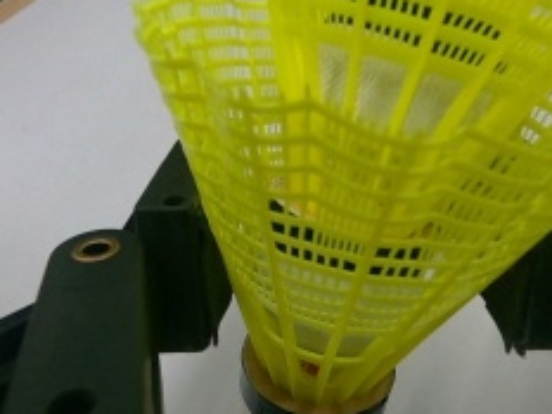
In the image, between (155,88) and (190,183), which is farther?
(155,88)

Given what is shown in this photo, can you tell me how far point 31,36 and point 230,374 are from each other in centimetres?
30.2

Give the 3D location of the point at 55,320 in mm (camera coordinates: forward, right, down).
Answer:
(66, -27, 14)

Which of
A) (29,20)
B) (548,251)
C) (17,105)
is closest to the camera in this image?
(548,251)

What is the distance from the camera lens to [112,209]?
219 mm

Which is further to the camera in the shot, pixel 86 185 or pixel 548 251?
pixel 86 185

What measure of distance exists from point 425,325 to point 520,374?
0.248 feet

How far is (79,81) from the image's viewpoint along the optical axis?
300mm

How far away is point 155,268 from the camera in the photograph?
0.283 ft

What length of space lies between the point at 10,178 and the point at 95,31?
13.4cm

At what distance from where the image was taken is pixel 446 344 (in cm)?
14.6

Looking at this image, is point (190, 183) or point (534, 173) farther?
point (190, 183)

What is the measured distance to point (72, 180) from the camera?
0.239 m

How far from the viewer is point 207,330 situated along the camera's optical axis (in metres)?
0.093

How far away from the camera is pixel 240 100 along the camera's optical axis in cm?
5.6

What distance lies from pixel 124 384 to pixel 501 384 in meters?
0.113

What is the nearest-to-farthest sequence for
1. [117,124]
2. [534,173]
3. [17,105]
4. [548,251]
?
[534,173] → [548,251] → [117,124] → [17,105]

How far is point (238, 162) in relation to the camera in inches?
2.47

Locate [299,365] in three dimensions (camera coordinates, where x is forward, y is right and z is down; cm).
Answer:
(8.6, 0.4, 2.6)

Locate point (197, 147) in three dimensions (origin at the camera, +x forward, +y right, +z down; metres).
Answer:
(0.068, -0.010, -0.008)

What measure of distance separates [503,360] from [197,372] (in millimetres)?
89

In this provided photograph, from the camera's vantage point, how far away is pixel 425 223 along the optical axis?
0.063 metres
